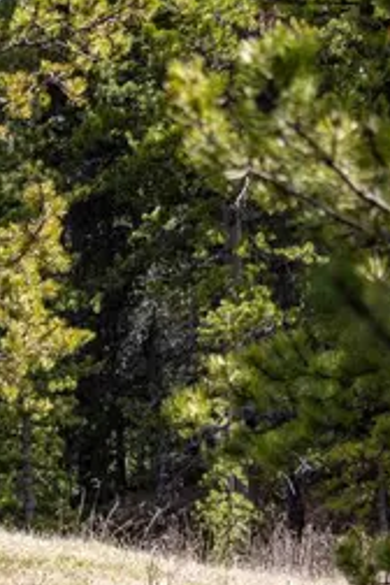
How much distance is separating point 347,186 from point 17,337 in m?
8.78

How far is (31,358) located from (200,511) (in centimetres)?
2198

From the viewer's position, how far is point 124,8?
14.9 m

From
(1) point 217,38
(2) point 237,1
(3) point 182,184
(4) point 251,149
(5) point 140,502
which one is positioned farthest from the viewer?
(5) point 140,502

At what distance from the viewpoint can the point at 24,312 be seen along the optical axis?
15.5m

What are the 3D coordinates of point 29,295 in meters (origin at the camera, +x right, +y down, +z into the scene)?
(-0.93, 0.02, 15.46)

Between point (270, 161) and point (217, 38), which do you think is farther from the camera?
point (217, 38)

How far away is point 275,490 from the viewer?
44.8m

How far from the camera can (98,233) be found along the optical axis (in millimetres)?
50356

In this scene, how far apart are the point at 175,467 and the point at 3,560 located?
23.7 m

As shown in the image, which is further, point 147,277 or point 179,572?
point 147,277

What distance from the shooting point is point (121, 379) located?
51689 millimetres

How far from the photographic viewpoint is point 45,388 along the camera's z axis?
4537 centimetres

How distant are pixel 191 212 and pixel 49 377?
4.11 metres

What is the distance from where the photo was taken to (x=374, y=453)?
8533 mm

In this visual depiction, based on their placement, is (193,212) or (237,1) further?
(193,212)

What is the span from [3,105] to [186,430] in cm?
686

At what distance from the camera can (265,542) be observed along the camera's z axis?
4130cm

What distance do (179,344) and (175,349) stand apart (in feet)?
3.01

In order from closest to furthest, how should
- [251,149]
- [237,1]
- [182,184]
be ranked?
[251,149] → [237,1] → [182,184]

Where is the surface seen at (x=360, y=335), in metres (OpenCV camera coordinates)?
(0.40, 0.10, 6.66)

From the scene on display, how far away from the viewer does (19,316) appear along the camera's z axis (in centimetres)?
1556

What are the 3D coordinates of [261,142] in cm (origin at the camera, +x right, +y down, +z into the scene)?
(16, -36, 674)
